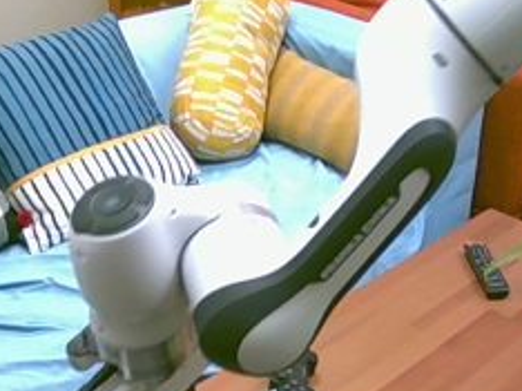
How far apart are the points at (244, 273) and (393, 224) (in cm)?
12.1
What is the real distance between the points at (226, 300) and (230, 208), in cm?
9.7
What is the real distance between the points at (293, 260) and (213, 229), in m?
0.093
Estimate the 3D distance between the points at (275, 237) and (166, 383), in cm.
20.9
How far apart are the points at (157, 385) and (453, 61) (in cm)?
40.8
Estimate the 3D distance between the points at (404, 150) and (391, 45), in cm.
8.1
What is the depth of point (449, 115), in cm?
65.5
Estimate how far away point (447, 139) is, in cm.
65.2
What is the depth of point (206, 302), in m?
0.688
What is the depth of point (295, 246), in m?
0.670
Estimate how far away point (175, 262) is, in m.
0.731
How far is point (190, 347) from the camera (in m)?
0.811
